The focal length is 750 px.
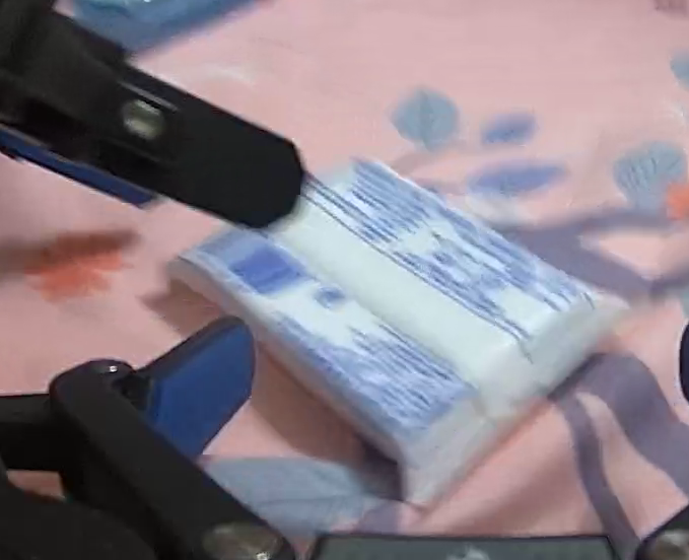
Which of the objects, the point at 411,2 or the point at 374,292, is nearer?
the point at 374,292

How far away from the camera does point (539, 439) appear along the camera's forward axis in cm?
16.9

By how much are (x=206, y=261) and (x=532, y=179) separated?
11.4cm

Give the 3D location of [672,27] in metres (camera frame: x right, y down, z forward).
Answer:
(0.171, -0.130, 0.353)

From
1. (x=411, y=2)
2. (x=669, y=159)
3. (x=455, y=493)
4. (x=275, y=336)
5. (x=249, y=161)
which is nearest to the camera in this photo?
(x=249, y=161)

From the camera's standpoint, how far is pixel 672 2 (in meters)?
0.389

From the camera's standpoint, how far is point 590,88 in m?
0.296

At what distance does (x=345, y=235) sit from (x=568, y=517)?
0.096 meters

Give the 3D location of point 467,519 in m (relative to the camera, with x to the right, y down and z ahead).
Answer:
(0.024, 0.051, 0.153)

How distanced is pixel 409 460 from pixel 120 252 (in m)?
0.121

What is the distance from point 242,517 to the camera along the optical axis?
6.8 centimetres

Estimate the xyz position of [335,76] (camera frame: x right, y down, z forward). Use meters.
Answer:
(-0.005, -0.086, 0.314)

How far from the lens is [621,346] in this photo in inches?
7.28

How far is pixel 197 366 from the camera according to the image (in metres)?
0.116

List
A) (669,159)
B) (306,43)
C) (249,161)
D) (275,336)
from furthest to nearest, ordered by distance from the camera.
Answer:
1. (306,43)
2. (669,159)
3. (275,336)
4. (249,161)

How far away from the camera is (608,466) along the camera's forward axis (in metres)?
0.161

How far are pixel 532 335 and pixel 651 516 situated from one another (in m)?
0.051

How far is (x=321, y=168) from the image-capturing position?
26.0cm

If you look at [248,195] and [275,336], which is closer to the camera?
[248,195]

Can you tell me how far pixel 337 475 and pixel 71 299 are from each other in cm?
10.0

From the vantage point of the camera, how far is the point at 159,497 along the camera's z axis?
0.071 m

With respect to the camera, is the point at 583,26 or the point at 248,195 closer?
the point at 248,195
